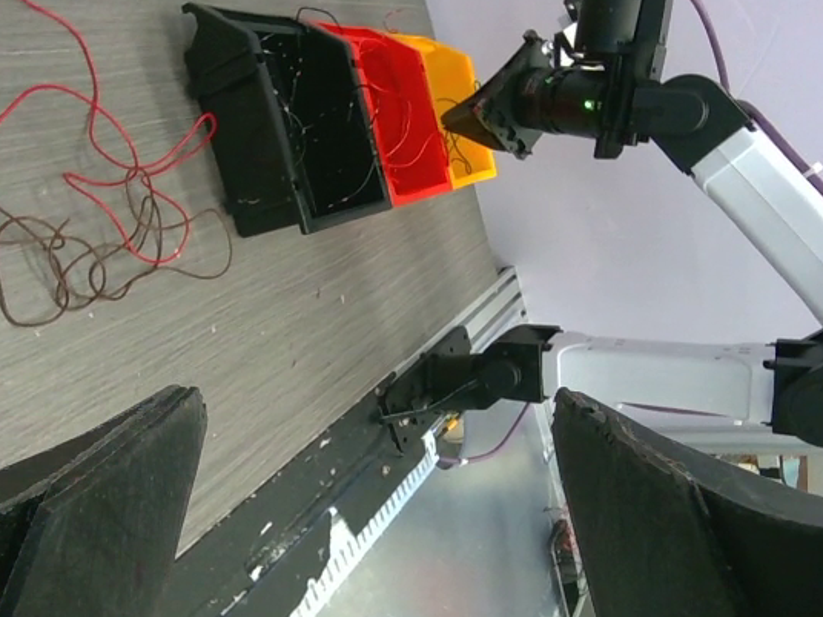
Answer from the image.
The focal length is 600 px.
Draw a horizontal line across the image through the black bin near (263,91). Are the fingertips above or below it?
below
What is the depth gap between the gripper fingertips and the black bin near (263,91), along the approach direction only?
305 millimeters
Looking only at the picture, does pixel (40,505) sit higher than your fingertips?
no
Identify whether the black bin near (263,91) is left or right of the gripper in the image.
left
